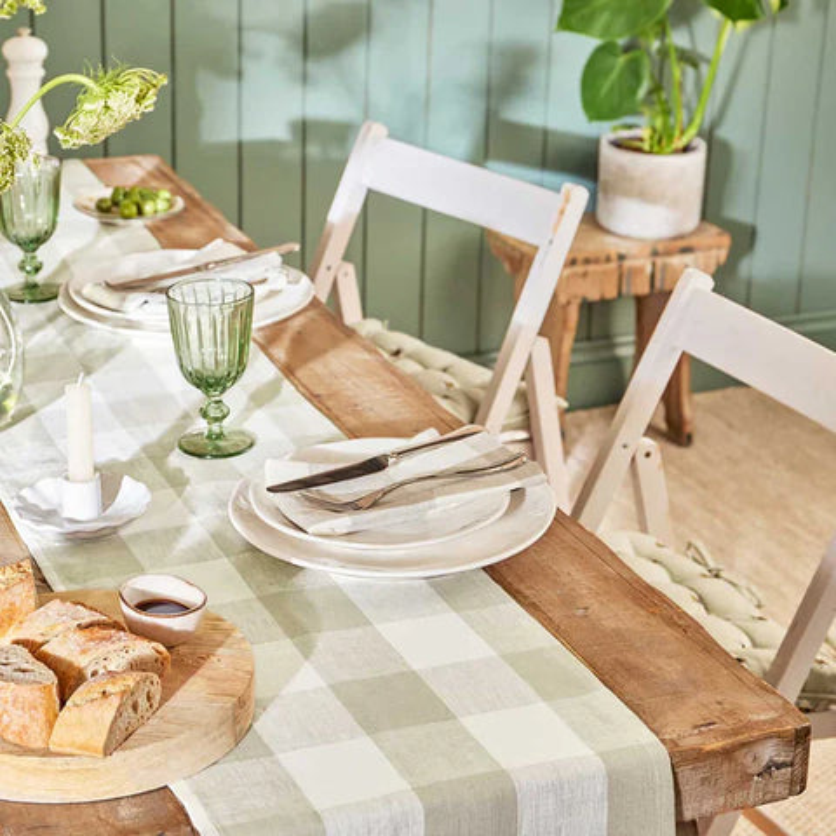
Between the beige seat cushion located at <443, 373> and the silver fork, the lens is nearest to the silver fork.
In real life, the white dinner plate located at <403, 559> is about 25 cm long.
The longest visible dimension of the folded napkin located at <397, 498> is 23 cm.
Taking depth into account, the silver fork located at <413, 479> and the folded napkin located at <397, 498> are 4 cm apart.
